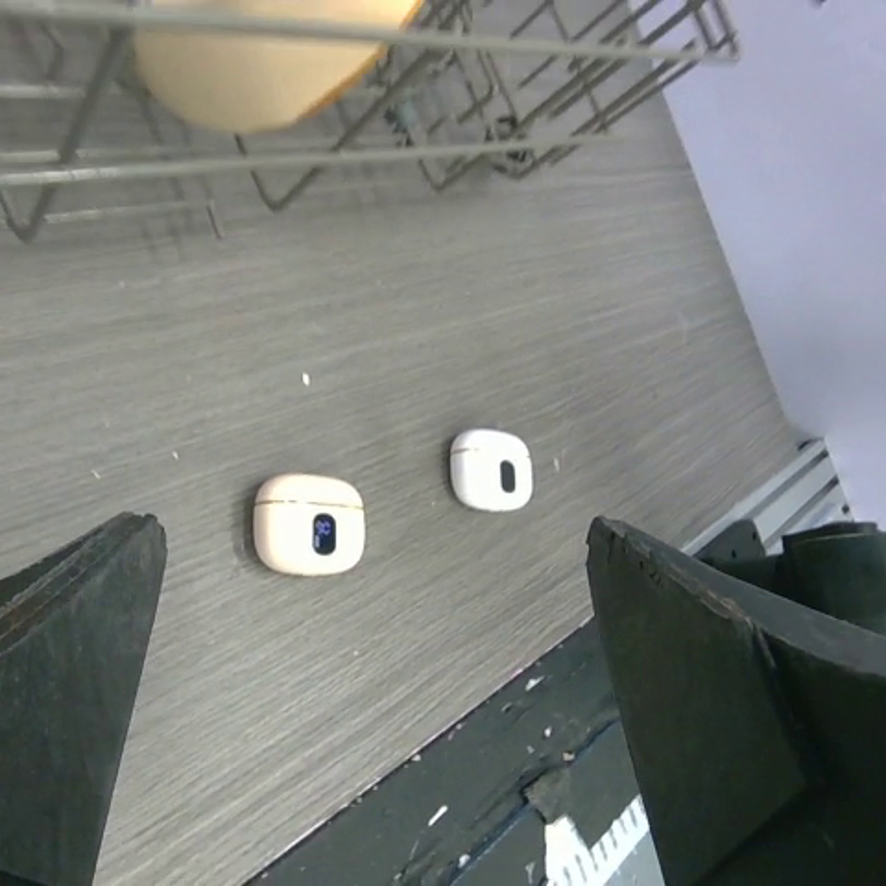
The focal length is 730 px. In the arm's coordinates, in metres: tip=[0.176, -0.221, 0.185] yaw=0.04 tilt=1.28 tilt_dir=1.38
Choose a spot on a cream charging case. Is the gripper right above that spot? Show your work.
Cream charging case: pixel (307, 515)
Going straight down, the gripper lands at: (116, 609)
Error right in the picture ≈ 0.070 m
Error up in the picture ≈ 0.042 m
Picture right, in the arm's axes = (cos(yaw), sin(yaw)) = (cos(0.04), sin(0.04)) = (0.999, 0.040)
Picture up, in the arm's axes = (-sin(yaw), cos(yaw)) = (-0.040, 0.999)
Move = error right × picture right + error up × picture up = 0.070 × (0.999, 0.040) + 0.042 × (-0.040, 0.999) = (0.068, 0.045) m
Goal = tip + move = (0.176, -0.221) + (0.068, 0.045) = (0.244, -0.176) m
Length of the move = √(0.068² + 0.045²) = 0.082 m
Lined up (within 0.02 m)? 0.082 ≥ 0.02, so no
